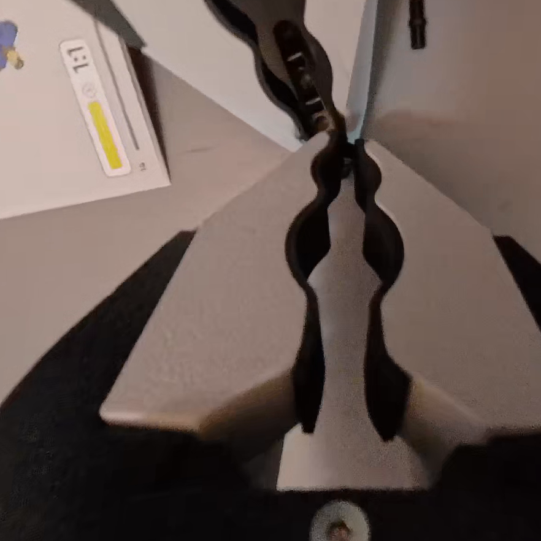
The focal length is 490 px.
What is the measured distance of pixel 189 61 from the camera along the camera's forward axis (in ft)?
0.402

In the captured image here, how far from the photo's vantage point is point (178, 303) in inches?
3.39

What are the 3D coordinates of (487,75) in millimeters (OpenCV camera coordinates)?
(72, -64, 146)

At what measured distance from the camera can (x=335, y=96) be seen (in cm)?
13.3

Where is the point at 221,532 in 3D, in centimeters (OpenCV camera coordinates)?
(-0.4, 2.6, 5.6)

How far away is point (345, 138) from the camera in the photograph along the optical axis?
150 mm

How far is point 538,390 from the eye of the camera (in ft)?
0.219

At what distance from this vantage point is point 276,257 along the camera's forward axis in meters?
0.092

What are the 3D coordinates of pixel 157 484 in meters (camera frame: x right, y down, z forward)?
(-0.012, 0.024, 0.065)

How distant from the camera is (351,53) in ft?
0.405

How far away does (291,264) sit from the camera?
90 millimetres

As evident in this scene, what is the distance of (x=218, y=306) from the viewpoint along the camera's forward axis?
0.085 meters
